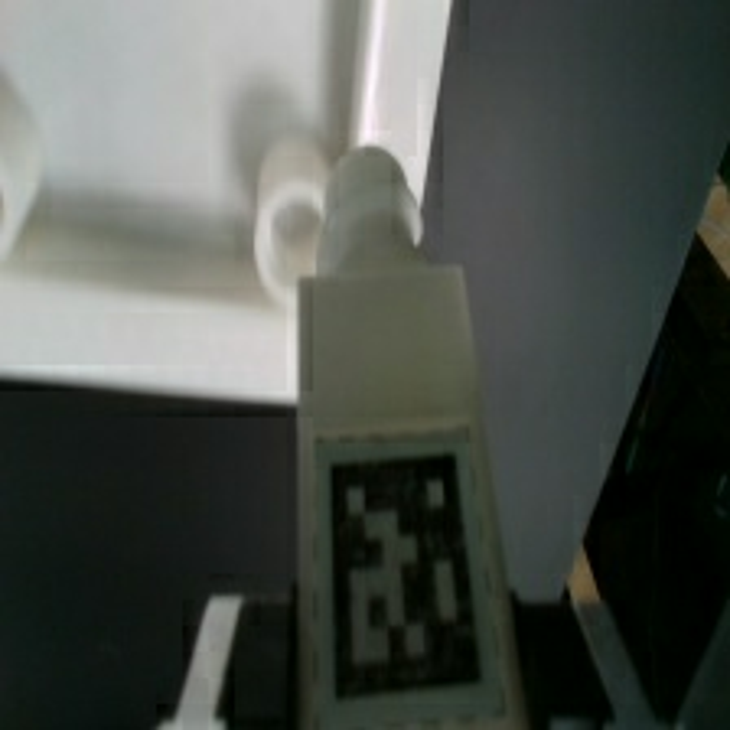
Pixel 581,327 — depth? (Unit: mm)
264 millimetres, roughly.
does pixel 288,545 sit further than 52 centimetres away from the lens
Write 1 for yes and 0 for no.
0
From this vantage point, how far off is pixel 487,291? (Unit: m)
It's 0.249 metres away.
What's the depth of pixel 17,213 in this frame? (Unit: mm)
Somewhere near 183 millimetres.
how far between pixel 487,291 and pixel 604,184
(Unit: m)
I get 0.058 metres.
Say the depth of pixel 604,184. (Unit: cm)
23.6 centimetres.
